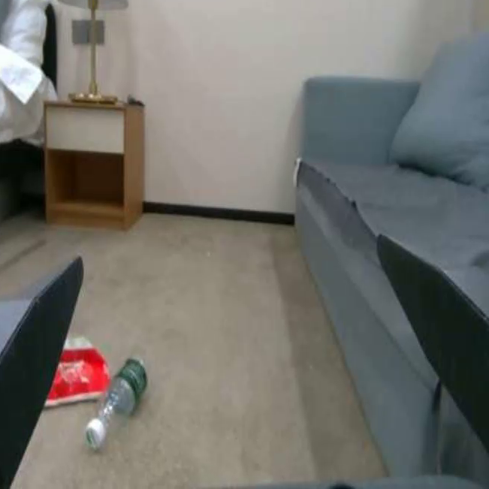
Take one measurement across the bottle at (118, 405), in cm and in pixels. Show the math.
Real span ~ 6.2 cm
Edge pixels: (103, 397), (133, 413)
Span in pixels = sqrt((133 - 103)**2 + (413 - 397)**2) = 34 px
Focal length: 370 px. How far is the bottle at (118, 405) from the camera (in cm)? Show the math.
Distance from the camera = focal length * real span / span in pixels = 370 * 6.2 / 34 = 67.5 cm
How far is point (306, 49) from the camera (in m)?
1.845
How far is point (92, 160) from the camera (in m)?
1.980
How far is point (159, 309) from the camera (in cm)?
108.8
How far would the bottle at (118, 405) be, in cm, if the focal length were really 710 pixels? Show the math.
Distance from the camera = focal length * real span / span in pixels = 710 * 6.2 / 34 = 129.5 cm
